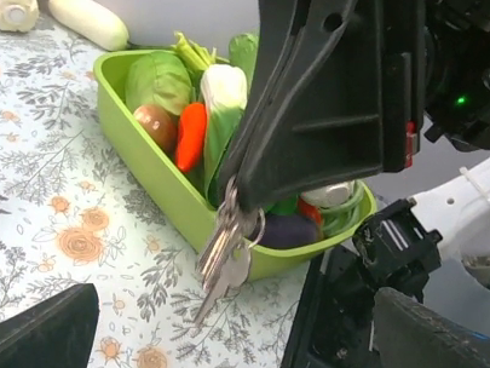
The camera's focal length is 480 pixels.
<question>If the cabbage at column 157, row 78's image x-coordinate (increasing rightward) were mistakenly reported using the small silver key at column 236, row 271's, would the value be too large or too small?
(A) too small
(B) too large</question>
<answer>B</answer>
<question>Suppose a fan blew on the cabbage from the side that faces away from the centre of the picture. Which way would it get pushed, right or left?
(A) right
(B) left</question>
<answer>A</answer>
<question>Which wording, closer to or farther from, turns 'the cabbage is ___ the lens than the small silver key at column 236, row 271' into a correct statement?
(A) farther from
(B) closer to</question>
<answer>A</answer>
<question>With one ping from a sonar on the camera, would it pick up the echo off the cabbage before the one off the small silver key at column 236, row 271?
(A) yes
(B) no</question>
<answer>B</answer>
